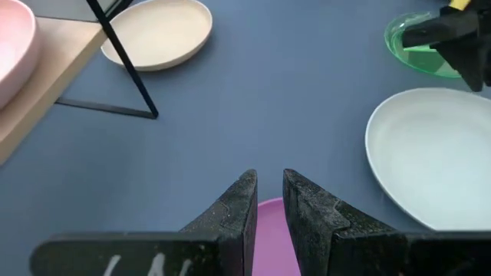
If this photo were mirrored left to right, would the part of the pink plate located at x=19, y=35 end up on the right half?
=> yes
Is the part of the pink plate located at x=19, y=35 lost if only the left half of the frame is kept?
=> no
